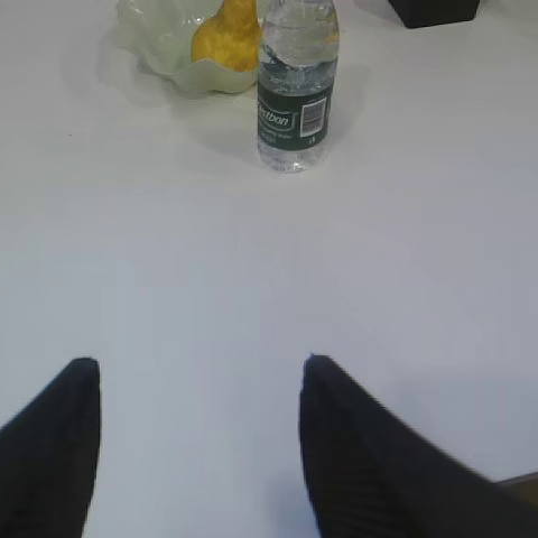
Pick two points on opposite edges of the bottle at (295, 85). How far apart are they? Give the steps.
True size ≈ 5.6 cm
Opposite edges: (258, 85), (333, 86)
Size in pixels = √((333 - 258)² + (86 - 85)²) = 75 px
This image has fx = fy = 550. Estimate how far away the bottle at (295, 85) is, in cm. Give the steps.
Distance = focal length · true size / size in pixels = 550 · 5.6 / 75 = 41.1 cm
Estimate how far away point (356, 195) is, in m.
0.453
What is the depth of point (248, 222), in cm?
44.5
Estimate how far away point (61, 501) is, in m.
0.089
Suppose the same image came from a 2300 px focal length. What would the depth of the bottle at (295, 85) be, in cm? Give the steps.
Distance = focal length · true size / size in pixels = 2300 · 5.6 / 75 = 171.7 cm
